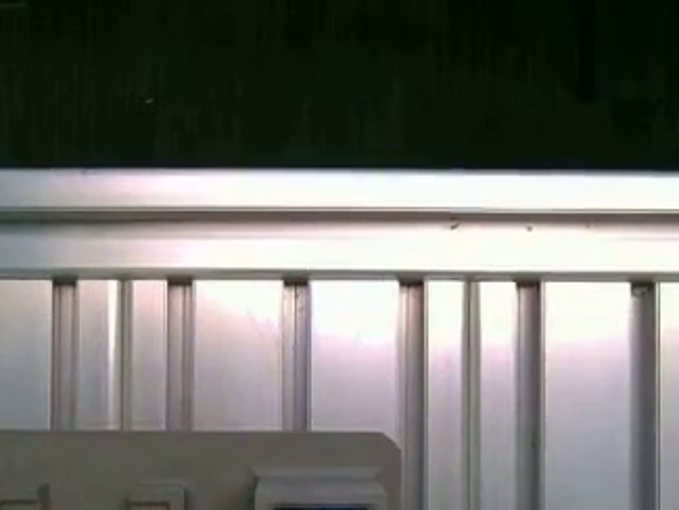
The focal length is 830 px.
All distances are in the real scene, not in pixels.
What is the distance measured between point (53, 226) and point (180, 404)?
0.247ft

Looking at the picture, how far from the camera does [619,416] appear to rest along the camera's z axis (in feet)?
0.94

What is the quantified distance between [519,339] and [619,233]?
51 millimetres

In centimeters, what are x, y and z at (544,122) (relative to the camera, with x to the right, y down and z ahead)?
(26.8, -17.1, 114.1)

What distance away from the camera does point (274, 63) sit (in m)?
1.13

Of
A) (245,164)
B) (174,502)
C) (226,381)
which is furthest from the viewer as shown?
(245,164)

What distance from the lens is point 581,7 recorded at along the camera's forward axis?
1.17m

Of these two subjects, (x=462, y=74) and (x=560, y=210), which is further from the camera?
(x=462, y=74)

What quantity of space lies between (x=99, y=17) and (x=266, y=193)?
93.4 centimetres

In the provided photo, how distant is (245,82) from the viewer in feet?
3.68

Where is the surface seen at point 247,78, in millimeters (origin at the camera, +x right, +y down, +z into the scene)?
(-123, -230, 1123)

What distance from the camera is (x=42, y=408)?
0.27 metres

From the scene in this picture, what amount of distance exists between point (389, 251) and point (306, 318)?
0.120 ft

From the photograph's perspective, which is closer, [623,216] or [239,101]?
[623,216]

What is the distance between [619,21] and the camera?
1.17 meters

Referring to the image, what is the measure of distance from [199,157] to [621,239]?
862 mm

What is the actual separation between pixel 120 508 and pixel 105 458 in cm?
1.7

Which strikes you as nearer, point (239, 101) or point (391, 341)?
point (391, 341)

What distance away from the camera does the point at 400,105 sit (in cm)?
113.1

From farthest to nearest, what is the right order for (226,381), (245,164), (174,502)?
(245,164)
(226,381)
(174,502)

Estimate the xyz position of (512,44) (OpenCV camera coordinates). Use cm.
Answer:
(22.7, -27.4, 115.6)

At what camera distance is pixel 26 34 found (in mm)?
1114

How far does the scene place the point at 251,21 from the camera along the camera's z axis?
1.14 metres
